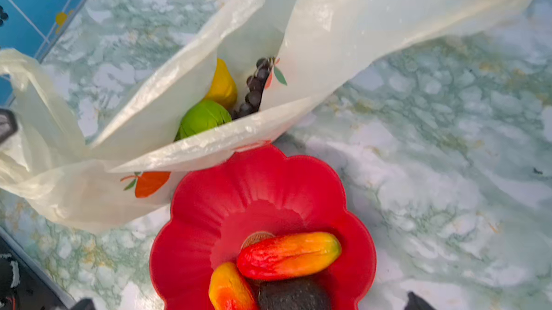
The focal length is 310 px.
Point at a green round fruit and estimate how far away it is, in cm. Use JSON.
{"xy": [206, 114], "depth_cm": 37.0}
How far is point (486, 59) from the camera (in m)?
0.404
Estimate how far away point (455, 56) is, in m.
0.416
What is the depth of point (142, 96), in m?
0.243
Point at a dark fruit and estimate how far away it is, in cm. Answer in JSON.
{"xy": [293, 301], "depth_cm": 31.5}
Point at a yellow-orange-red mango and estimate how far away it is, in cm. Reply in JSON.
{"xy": [284, 257], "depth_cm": 34.4}
